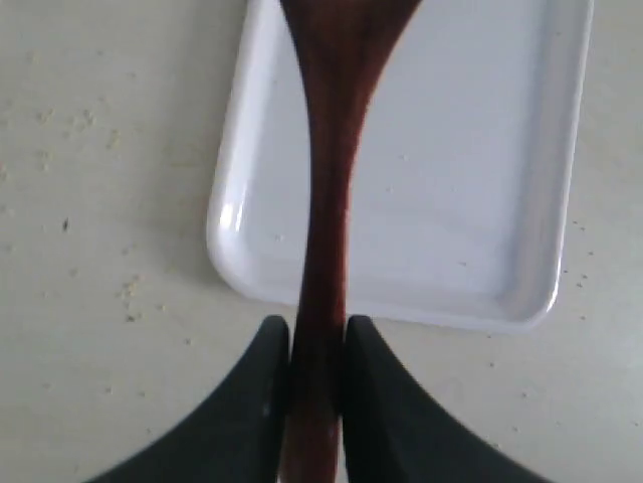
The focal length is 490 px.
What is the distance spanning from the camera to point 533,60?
0.298m

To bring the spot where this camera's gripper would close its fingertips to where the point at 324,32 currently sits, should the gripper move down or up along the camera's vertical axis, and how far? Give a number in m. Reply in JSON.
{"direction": "up", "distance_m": 0.068}

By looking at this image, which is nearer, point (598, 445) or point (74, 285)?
point (74, 285)

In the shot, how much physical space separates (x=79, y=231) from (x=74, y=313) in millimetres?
35

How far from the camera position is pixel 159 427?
22.4 centimetres

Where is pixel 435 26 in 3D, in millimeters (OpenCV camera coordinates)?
(65, -107, 277)

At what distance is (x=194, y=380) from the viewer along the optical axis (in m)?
0.230

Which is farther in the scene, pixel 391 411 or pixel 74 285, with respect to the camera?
pixel 74 285

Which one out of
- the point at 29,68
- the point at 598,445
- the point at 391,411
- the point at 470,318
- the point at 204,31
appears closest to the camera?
the point at 391,411

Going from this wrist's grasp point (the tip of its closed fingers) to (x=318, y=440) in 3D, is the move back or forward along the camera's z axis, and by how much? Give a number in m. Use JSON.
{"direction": "back", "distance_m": 0.022}

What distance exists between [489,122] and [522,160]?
31 mm

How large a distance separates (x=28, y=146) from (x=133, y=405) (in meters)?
0.121

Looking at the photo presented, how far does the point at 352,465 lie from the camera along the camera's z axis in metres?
0.099

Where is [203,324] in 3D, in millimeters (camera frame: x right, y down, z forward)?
(-54, 49, 232)

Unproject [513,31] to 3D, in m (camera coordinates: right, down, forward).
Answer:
(0.115, -0.111, 0.295)

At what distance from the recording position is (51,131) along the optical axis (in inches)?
8.48

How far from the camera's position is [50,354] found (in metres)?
0.213

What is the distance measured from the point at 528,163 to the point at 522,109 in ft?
0.106

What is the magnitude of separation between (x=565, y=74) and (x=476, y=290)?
141mm

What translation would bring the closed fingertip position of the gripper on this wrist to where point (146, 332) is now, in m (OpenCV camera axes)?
(-0.077, 0.019, 0.105)

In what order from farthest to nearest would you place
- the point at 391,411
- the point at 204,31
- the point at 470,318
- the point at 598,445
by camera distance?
the point at 598,445
the point at 470,318
the point at 204,31
the point at 391,411

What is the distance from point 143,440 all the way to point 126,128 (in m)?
0.139

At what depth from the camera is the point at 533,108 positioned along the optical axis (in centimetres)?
29.6

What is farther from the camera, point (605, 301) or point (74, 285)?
point (605, 301)

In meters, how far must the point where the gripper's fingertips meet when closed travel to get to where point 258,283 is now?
0.118

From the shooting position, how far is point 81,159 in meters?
0.219

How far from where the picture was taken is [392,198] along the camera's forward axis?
26.4 cm
